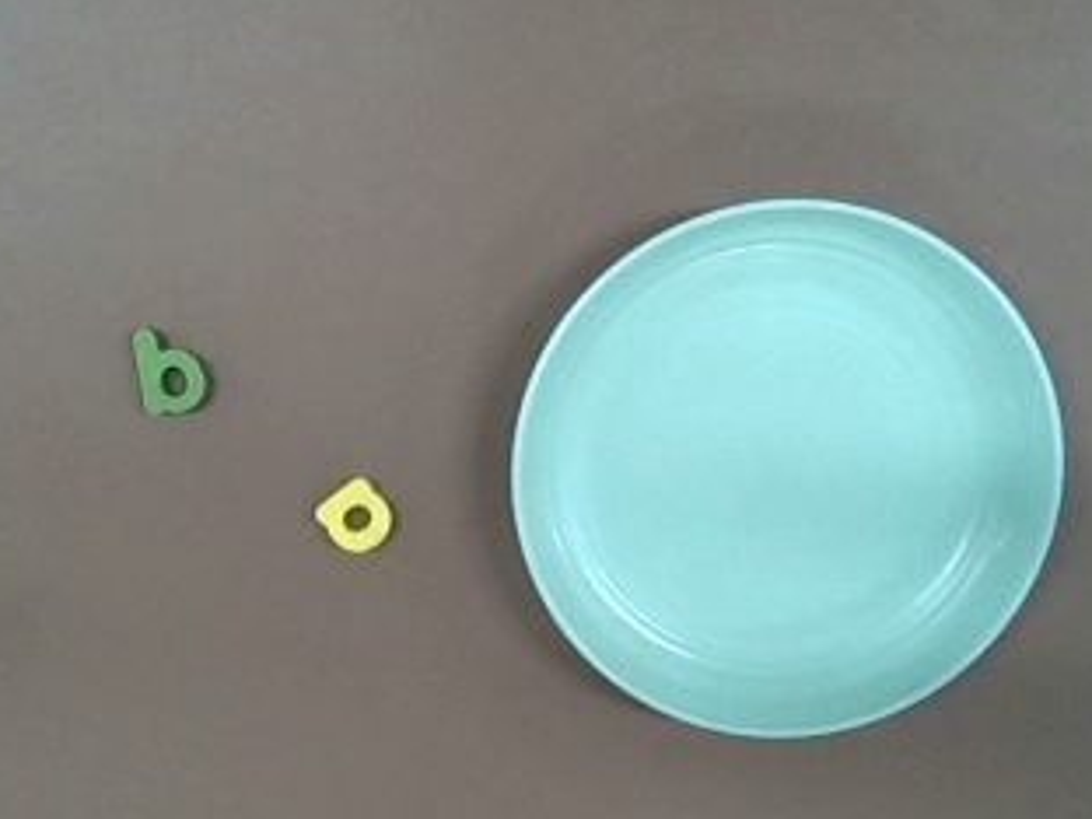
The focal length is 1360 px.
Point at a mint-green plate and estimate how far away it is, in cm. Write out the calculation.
Location: (789, 442)
Opposite edges: (512, 469), (1062, 469)
Size in the image = 1062 - 512 = 550 px
True size ≈ 19.9 cm
Depth = focal length · true size / size in the image = 1360 · 19.9 / 550 = 49.2 cm
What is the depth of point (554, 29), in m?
0.489
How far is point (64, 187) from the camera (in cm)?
50.5
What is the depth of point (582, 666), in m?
0.530
